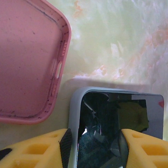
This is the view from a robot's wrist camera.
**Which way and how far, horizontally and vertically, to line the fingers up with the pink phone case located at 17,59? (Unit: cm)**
4.5 centimeters to the left, then 4.6 centimeters up

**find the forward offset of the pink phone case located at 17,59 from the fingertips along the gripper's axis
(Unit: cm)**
0.6 centimeters

